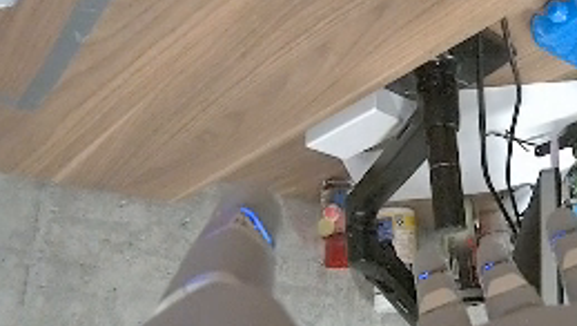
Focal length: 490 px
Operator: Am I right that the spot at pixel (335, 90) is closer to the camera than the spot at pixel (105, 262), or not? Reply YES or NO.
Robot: YES
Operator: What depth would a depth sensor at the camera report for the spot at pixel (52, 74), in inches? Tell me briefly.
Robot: The camera is 22 inches from the spot at pixel (52, 74).
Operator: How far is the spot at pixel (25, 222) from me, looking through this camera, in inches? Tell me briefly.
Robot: About 32 inches from the camera.
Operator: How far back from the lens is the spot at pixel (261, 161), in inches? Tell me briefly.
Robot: Approximately 35 inches.
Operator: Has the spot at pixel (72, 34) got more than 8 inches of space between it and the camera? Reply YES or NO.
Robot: YES
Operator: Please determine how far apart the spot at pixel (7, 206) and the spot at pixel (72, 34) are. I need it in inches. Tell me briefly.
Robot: Around 16 inches.
